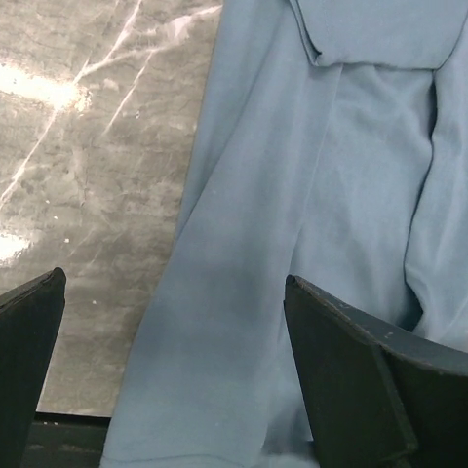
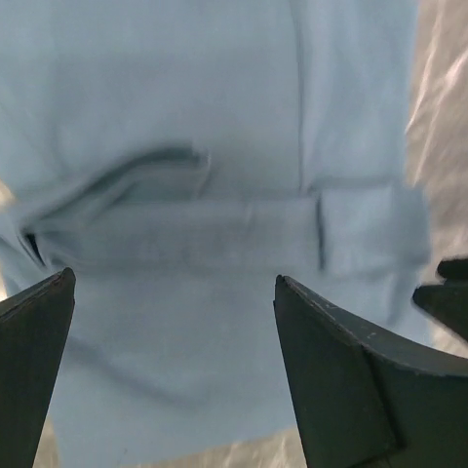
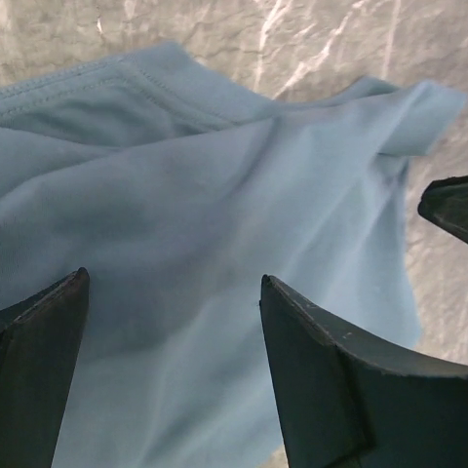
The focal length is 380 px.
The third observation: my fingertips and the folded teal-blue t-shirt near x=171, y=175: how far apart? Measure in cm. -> Close to 4.8 centimeters.
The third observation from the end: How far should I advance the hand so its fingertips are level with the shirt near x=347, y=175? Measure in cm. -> Approximately 13.5 centimeters.
